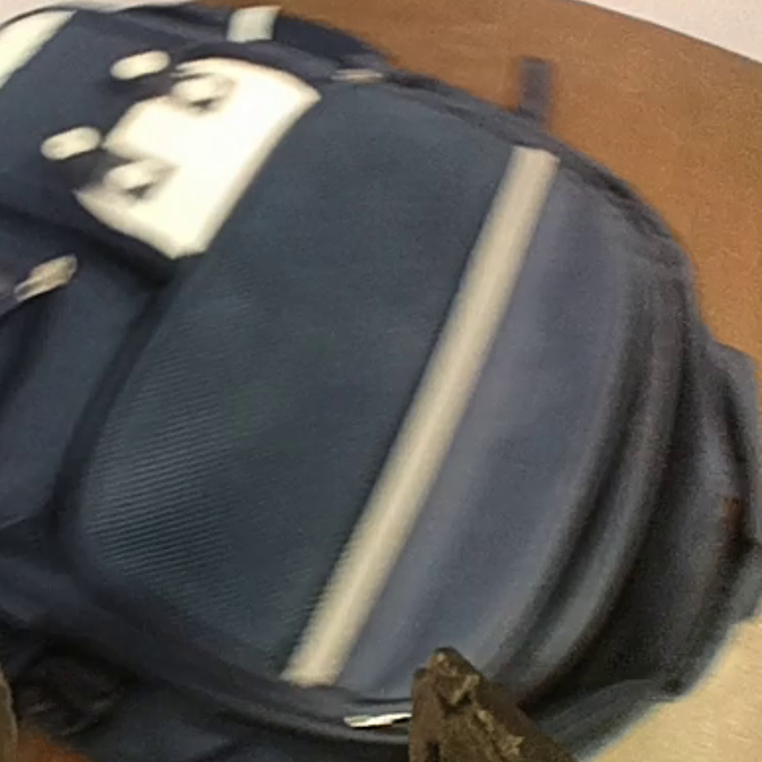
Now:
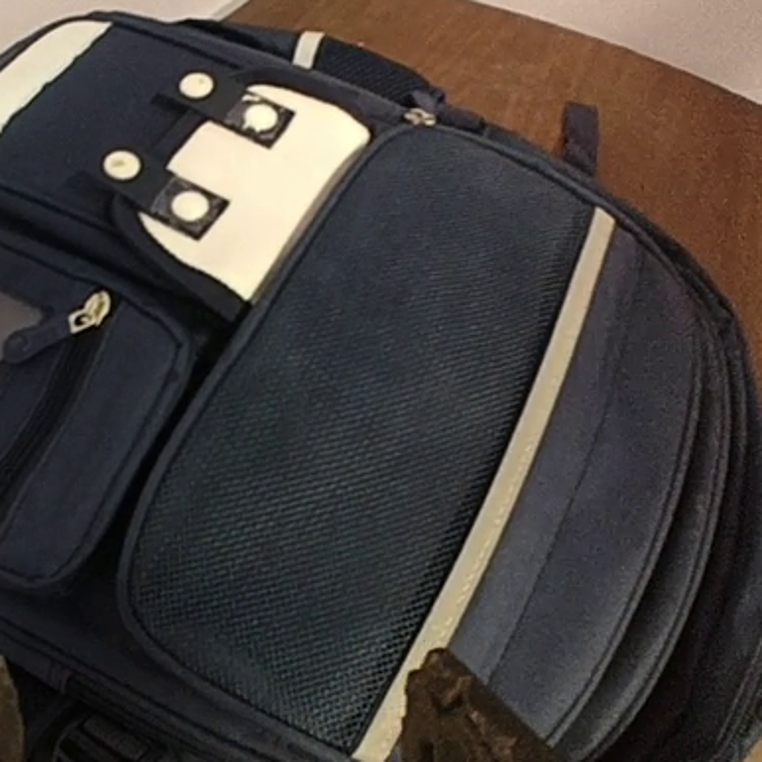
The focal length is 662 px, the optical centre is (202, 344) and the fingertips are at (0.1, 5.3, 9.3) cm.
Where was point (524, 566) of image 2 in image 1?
[459, 487]
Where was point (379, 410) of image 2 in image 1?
[311, 348]
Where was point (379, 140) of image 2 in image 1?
[313, 101]
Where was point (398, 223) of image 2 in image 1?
[328, 176]
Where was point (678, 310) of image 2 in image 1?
[611, 239]
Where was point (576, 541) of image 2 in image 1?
[512, 461]
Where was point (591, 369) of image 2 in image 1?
[520, 300]
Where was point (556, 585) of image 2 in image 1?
[493, 505]
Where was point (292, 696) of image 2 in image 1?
[233, 621]
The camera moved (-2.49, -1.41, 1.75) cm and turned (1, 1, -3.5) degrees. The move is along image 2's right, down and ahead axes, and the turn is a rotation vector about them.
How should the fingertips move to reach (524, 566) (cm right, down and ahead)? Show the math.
Same point in image 1: (459, 487)
Lens distortion: too large to triangulate
Estimated depth ~ 18.2 cm
Right of the camera ~ 10.1 cm
Down from the camera ~ 6.9 cm
Offset = (right, down, depth) - fingertips = (10.1, 6.9, 18.2) - (0.1, 5.3, 9.3) = (10.0, 1.6, 8.9) cm
Between the fingers? no
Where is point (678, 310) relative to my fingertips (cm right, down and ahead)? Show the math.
Same point in image 1: (611, 239)
Lens distortion: too large to triangulate
Estimated depth ~ 21.4 cm
Right of the camera ~ 18.7 cm
Down from the camera ~ -1.3 cm
Offset = (right, down, depth) - fingertips = (18.7, -1.3, 21.4) - (0.1, 5.3, 9.3) = (18.6, -6.6, 12.1) cm
Between the fingers? no
